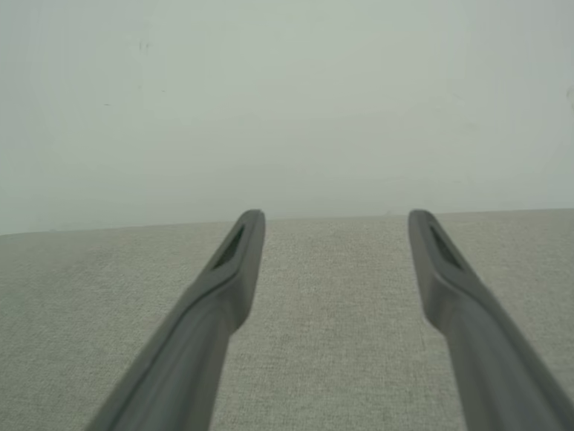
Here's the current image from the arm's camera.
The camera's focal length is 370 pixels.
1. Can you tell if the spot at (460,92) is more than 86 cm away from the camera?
no
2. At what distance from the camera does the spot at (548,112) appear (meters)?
About 0.531 m from the camera.
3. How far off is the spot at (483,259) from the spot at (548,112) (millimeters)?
Straight line: 360 mm.
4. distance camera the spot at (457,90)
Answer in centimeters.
55.1 cm.
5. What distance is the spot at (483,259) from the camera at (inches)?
I'd say 13.7 in.
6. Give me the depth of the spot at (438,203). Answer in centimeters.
The camera is 64.1 cm from the spot at (438,203).
